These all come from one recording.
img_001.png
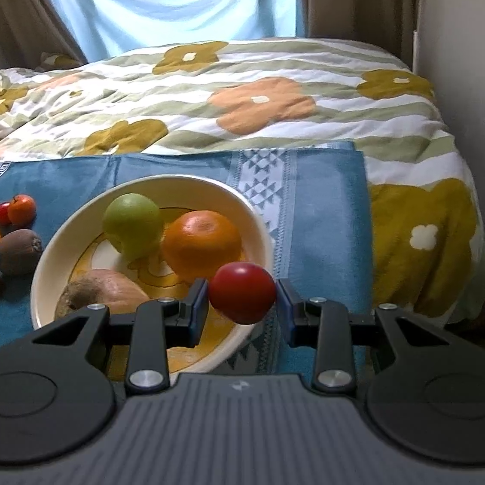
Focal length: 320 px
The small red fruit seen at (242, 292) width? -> Width-wise, the small red fruit seen at (242, 292) comes in at 2.8 cm.
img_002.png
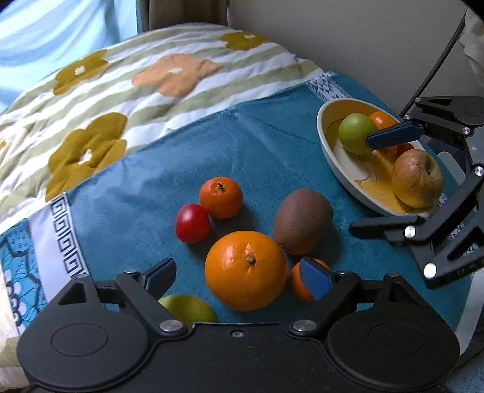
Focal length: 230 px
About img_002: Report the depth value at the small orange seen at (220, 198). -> The range from the camera to the small orange seen at (220, 198) is 19.2 cm.
